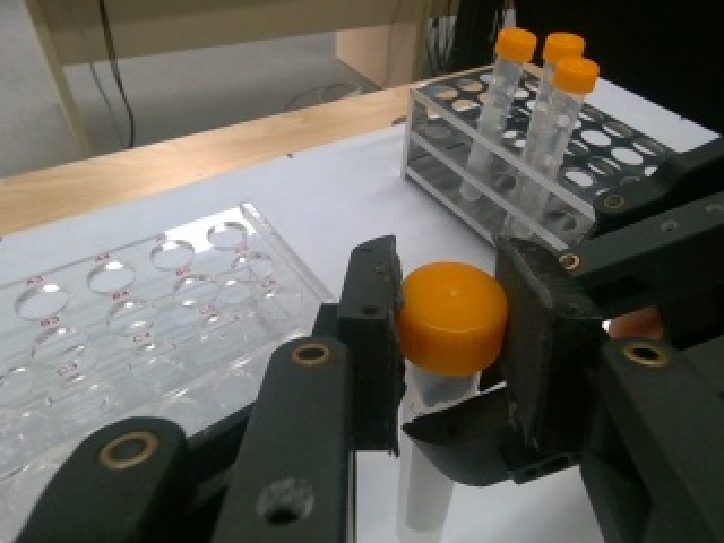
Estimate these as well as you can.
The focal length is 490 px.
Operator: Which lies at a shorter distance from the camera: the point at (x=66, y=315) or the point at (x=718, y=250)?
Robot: the point at (x=718, y=250)
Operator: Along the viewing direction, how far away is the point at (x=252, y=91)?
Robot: 199.7 cm
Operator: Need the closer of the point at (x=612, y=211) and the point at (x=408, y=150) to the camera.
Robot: the point at (x=612, y=211)
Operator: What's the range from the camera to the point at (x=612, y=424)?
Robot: 6.7 cm
